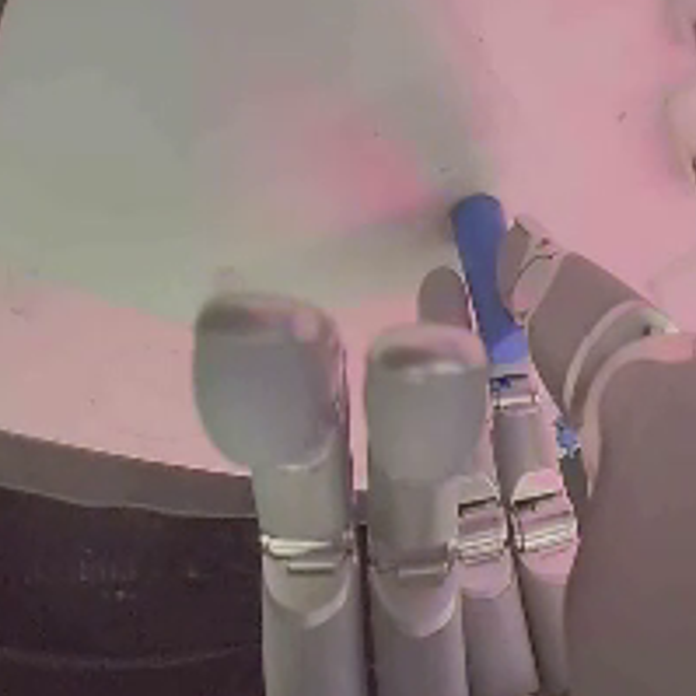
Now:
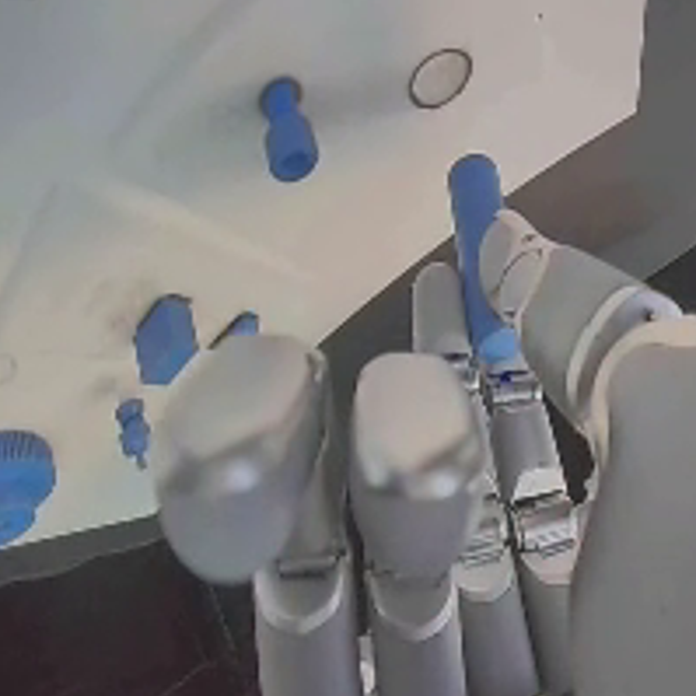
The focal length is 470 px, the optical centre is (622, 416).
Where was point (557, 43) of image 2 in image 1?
out of view
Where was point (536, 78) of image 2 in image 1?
out of view
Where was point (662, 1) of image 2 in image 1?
out of view
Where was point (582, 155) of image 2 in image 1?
out of view
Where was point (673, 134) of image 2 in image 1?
out of view
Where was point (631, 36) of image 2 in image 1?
out of view
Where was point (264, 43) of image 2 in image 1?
out of view
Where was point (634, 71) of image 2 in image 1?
out of view
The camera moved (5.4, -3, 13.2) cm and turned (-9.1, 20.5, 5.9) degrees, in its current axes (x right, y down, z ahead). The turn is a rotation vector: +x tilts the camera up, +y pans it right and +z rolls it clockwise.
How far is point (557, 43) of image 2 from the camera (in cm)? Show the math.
In image 1: out of view, so can't triangulate
Depth by eye ≈ 15.7 cm
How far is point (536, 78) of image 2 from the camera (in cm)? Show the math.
In image 1: out of view, so can't triangulate
Depth by eye ≈ 16.7 cm
